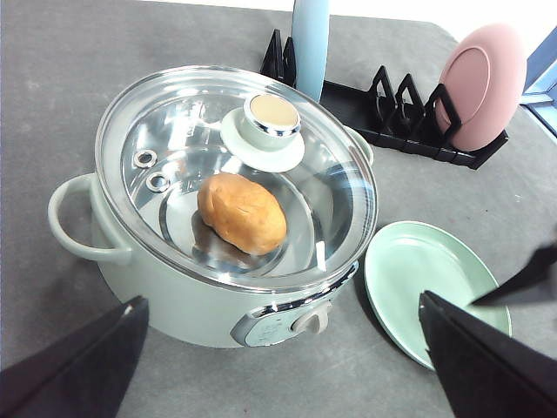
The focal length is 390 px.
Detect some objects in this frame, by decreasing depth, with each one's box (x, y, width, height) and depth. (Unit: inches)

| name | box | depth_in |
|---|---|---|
| black dish rack | [260, 29, 248, 141] | 26.1 |
| pink plate | [435, 24, 92, 128] | 23.7 |
| green plate | [365, 221, 147, 148] | 20.9 |
| white cooking pot | [48, 66, 329, 281] | 14.9 |
| glass pot lid | [96, 66, 281, 227] | 14.9 |
| brown bread roll | [198, 172, 88, 83] | 14.0 |

